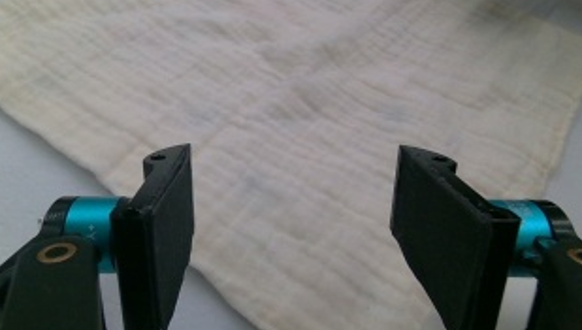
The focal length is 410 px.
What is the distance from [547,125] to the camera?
0.237 m

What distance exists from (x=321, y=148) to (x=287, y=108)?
2.9 centimetres

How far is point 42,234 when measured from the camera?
0.236ft

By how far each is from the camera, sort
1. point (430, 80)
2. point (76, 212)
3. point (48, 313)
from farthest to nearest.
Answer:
point (430, 80), point (76, 212), point (48, 313)

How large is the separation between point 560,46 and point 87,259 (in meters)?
0.328

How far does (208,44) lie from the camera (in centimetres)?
22.8

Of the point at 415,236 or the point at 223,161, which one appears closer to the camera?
the point at 415,236

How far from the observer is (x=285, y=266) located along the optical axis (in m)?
0.155

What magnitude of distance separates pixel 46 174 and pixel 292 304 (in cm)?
11.1

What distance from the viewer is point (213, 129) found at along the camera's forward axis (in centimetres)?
19.0

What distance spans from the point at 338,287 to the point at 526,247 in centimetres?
8.5

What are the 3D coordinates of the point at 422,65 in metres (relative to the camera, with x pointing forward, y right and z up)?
(0.251, 0.078, 0.060)

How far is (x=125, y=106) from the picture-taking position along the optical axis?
0.619 feet

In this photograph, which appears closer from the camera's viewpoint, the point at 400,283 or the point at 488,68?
the point at 400,283

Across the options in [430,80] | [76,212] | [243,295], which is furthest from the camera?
[430,80]

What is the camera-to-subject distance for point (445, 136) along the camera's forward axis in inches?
8.47

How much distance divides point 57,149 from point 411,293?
155mm

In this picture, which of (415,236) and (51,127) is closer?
(415,236)

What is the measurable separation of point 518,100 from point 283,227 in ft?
0.552

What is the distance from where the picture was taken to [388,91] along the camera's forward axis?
229 mm

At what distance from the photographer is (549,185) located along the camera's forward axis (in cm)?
20.8

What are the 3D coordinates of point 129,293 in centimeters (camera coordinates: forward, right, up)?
(7.2, -3.0, -2.3)

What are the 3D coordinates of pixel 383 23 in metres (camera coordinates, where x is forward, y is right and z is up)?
(0.272, 0.060, 0.093)
